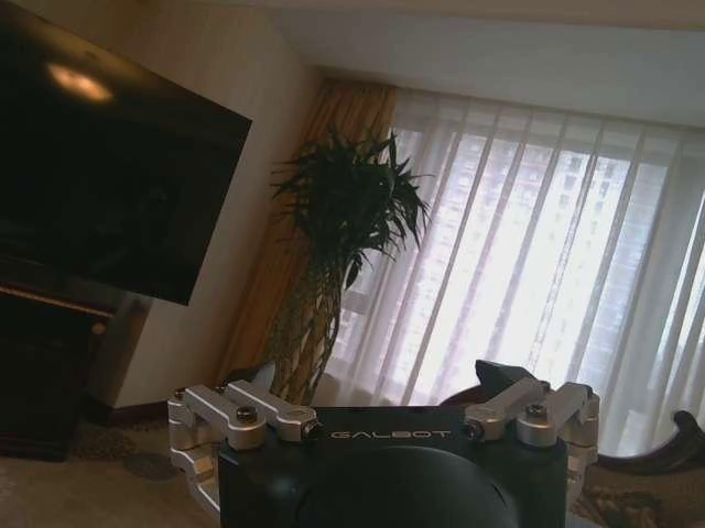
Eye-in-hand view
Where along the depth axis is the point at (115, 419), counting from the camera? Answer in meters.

It's roughly 2.159 meters from the lens.

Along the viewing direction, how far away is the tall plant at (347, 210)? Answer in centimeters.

Its depth is about 191.1 centimeters.

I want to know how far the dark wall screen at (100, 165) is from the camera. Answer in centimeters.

Looks like 179.4 centimeters.

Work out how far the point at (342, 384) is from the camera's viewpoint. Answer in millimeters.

Looks like 2620 millimeters.

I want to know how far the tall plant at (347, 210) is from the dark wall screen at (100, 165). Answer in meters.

Just about 1.045 meters.

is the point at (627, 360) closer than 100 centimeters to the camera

Nope

